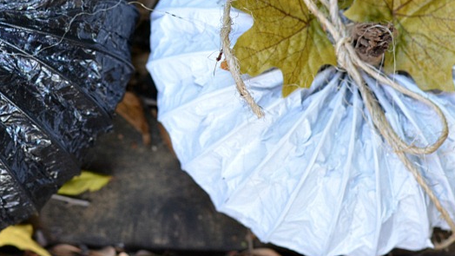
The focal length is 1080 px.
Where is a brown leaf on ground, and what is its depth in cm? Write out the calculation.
Position in the image: (135, 115)
Edges: (124, 95), (149, 144)
Apparent size = √((149 − 124)² + (144 − 95)²) = 55 px
Physical size ≈ 3.6 cm
Depth = focal length × physical size ÷ apparent size = 1080 × 3.6 ÷ 55 = 70.7 cm
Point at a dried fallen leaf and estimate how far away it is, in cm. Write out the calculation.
Position in the image: (84, 183)
Edges: (57, 191), (110, 176)
Apparent size = √((110 − 57)² + (191 − 176)²) = 55 px
Physical size ≈ 3.7 cm
Depth = focal length × physical size ÷ apparent size = 1080 × 3.7 ÷ 55 = 72.7 cm
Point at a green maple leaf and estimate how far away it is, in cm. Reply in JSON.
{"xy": [283, 3], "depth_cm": 58.6}
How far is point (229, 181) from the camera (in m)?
0.62
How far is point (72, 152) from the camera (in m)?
0.62
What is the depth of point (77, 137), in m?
0.62
